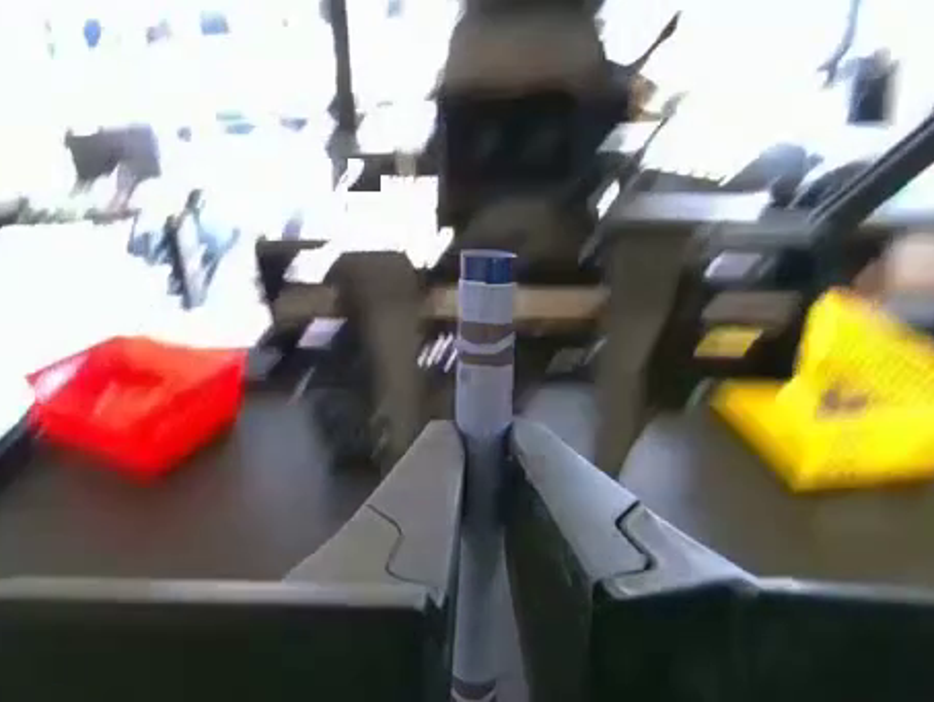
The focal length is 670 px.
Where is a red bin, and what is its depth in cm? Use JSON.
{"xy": [130, 379], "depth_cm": 58.4}
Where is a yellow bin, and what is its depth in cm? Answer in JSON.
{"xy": [889, 441], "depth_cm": 37.9}
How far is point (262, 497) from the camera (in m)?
0.433
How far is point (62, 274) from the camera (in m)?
3.220
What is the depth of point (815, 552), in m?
0.348
